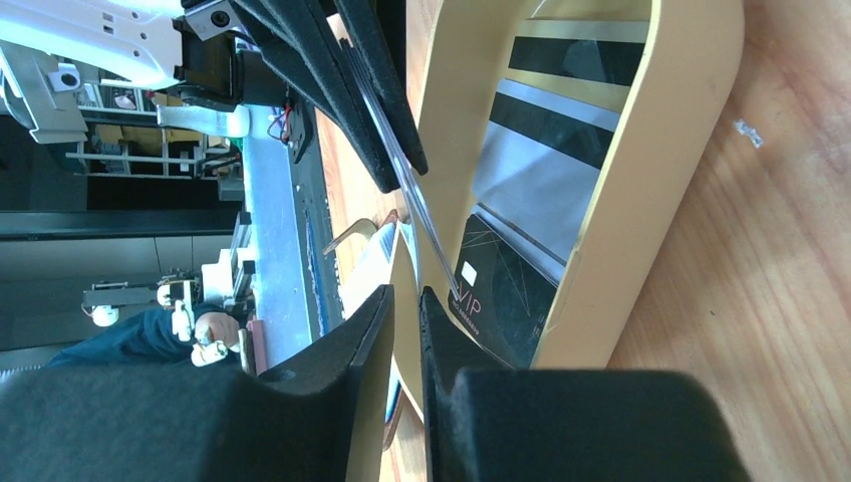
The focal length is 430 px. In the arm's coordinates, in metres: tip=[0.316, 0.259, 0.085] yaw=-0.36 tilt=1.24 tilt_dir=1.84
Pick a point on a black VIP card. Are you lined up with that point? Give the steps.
Black VIP card: at (501, 310)
Going straight down, the gripper lands at: (522, 286)
Offset right in the image ≈ -0.014 m
Offset up in the image ≈ -0.012 m
Image right, in the arm's axes = (cos(yaw), sin(yaw)) = (cos(-0.36), sin(-0.36)) = (0.936, -0.352)
Image up, in the arm's axes = (-sin(yaw), cos(yaw)) = (0.352, 0.936)
Move = offset right * image right + offset up * image up = -0.014 * (0.936, -0.352) + (-0.012) * (0.352, 0.936) = (-0.017, -0.006) m
New position = tip + move = (0.316, 0.259) + (-0.017, -0.006) = (0.299, 0.253) m
Distance to move = sqrt((-0.017)^2 + (-0.006)^2) = 0.018 m
Lined up (within 0.02 m)? 0.018 < 0.02, so yes
